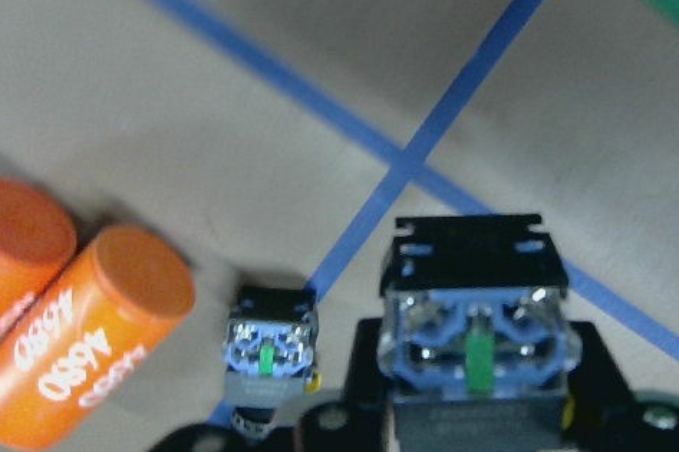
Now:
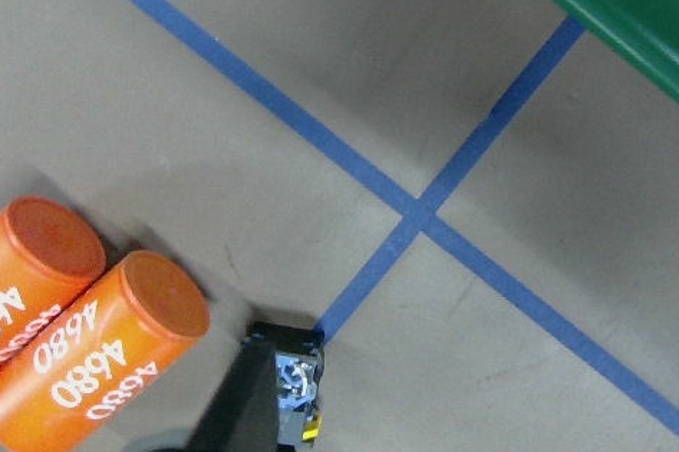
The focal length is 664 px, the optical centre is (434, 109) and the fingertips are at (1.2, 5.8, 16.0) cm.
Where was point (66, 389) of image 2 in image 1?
[53, 383]
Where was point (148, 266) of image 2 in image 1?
[122, 245]
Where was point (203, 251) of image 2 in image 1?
[179, 218]
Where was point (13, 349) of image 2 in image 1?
out of view
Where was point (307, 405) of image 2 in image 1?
[305, 370]
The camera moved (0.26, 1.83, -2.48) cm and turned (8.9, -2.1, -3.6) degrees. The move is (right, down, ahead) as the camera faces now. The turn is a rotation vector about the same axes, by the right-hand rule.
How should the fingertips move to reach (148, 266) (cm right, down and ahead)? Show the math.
Same point in image 1: (122, 245)
Lens distortion: small
Without the rotation = (122, 245) rotated by (-8.9, 2.1, 3.6) degrees = (127, 333)
Parallax in y = 333 − 266 = 67 px
Pixels from centre = 333 − 109 = 224 px
Depth = (focal length × move down − pixels from centre × move ahead) ÷ parallax = (664 × 1.83 − 224 × (-2.48)) ÷ 67 = (1215.12 − (-555.52)) ÷ 67 = 1770.64 ÷ 67 = 26.4 cm
Right of the camera = (x − centre x) × depth ÷ focal length = (148 − 434) × 26.4 ÷ 664 = -11.4 cm
Down from the camera = (y − centre y) × depth ÷ focal length = (266 − 109) × 26.4 ÷ 664 = 6.2 cm
Offset = (right, down, depth) − fingertips = (-11.4, 6.2, 26.4) − (1.2, 5.8, 16.0) = (-12.6, 0.4, 10.4) cm
Would closing now pinch that exact spot? no
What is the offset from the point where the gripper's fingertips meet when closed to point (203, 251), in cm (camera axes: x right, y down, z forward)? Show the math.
Same point in image 1: (179, 218)
Lens distortion: small
Without the rotation = (179, 218) rotated by (-8.9, 2.1, 3.6) degrees = (188, 309)
Parallax in y = 309 − 251 = 58 px
Pixels from centre = 309 − 109 = 200 px
Depth = (focal length × move down − pixels from centre × move ahead) ÷ parallax = (664 × 1.83 − 200 × (-2.48)) ÷ 58 = (1215.12 − (-496)) ÷ 58 = 1711.12 ÷ 58 = 29.5 cm
Right of the camera = (x − centre x) × depth ÷ focal length = (203 − 434) × 29.5 ÷ 664 = -10.3 cm
Down from the camera = (y − centre y) × depth ÷ focal length = (251 − 109) × 29.5 ÷ 664 = 6.3 cm
Offset = (right, down, depth) − fingertips = (-10.3, 6.3, 29.5) − (1.2, 5.8, 16.0) = (-11.5, 0.5, 13.5) cm
Would closing now pinch that exact spot? no
